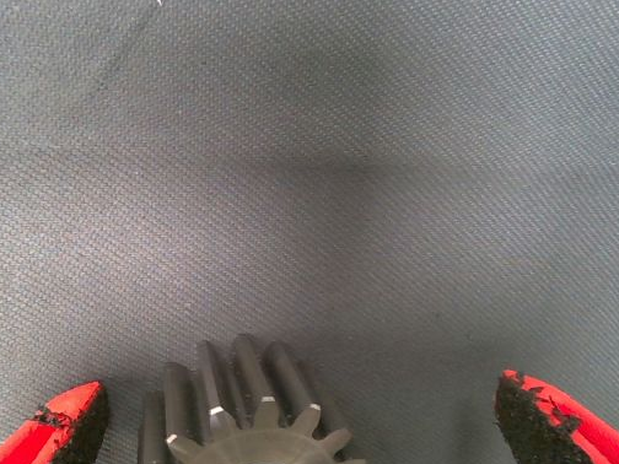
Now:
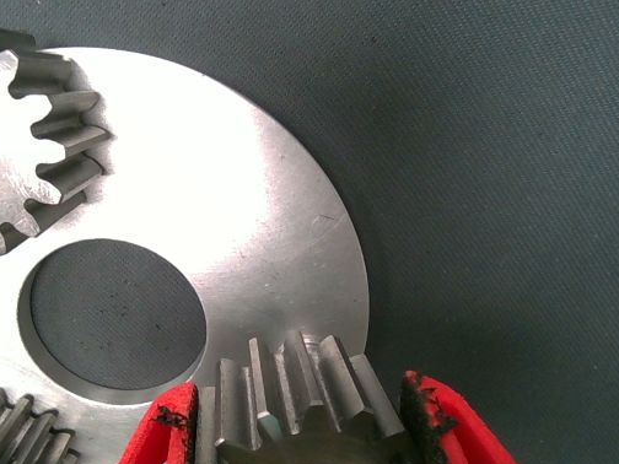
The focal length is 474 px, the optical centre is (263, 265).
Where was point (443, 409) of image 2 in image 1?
on the gripper
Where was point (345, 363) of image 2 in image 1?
on the gripper
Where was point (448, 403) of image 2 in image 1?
on the gripper
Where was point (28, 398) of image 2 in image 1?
out of view
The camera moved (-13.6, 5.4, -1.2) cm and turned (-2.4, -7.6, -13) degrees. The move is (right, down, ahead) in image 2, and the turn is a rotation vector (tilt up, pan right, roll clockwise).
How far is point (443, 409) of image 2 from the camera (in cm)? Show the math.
Same point in image 1: it moves with the camera, so can't triangulate
Depth: about 7.9 cm
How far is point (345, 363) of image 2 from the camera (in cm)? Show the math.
Same point in image 1: it moves with the camera, so can't triangulate
Depth: about 9.2 cm
